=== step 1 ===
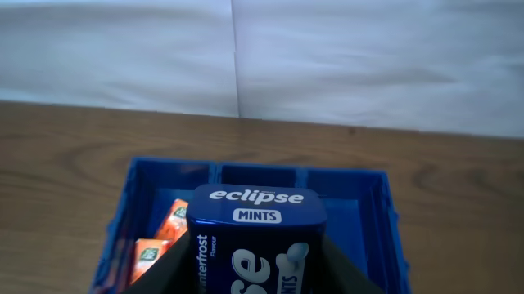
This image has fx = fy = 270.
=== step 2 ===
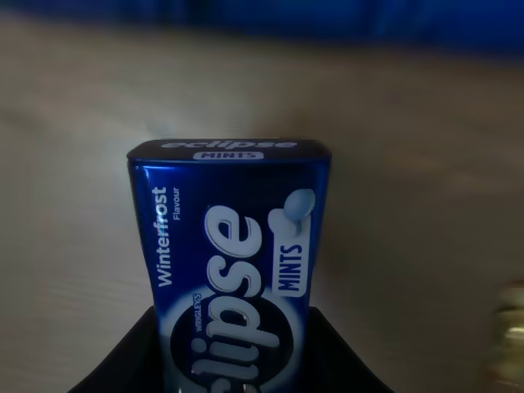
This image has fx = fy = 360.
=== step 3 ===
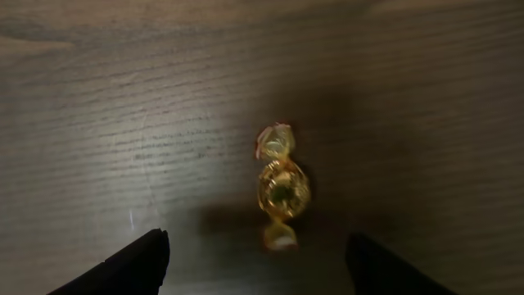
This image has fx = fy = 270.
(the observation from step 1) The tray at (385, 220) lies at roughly thirty centimetres from the camera.
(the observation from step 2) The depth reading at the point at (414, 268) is twenty centimetres.
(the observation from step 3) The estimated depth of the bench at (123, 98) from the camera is twelve centimetres.
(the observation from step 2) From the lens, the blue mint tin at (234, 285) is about seven centimetres away.
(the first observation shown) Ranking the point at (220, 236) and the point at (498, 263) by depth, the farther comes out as the point at (498, 263).
